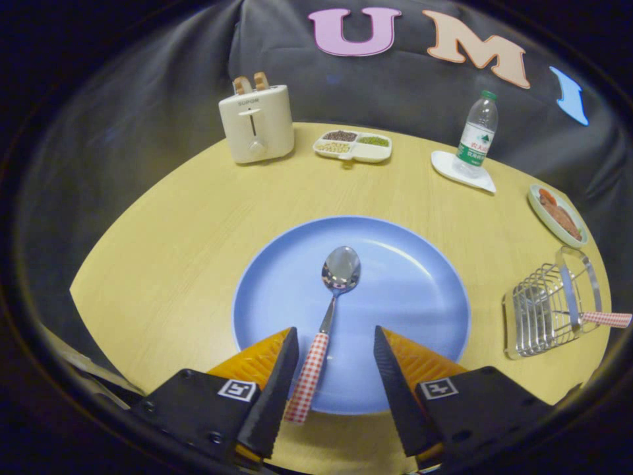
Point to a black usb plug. This photo doesn't show any black usb plug.
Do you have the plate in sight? yes
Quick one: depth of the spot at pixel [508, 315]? From where the picture was taken, the spot at pixel [508, 315] is about 15.1 cm away.
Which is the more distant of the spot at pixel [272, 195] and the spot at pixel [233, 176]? Comparing the spot at pixel [272, 195] with the spot at pixel [233, 176], the object at greater depth is the spot at pixel [233, 176].
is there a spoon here yes
